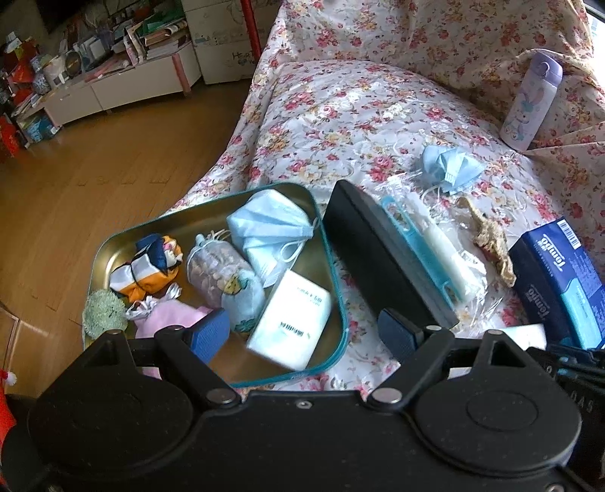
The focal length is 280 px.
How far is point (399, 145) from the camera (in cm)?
36.8
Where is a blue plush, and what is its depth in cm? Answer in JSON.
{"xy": [242, 299], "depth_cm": 20.9}
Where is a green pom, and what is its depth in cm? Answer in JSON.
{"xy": [104, 312], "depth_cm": 23.9}
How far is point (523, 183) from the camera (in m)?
0.323
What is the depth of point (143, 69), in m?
1.094
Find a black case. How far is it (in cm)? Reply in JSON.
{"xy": [382, 257], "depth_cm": 21.8}
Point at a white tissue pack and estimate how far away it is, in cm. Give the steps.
Position in the image: (291, 322)
Edges: (265, 308), (321, 335)
Span in the image = sqrt((321 - 265)**2 + (335 - 308)**2) = 62 px
Physical span ~ 5.0 cm
Distance from the camera = focal length * physical span / span in the image = 280 * 5.0 / 62 = 22.6 cm
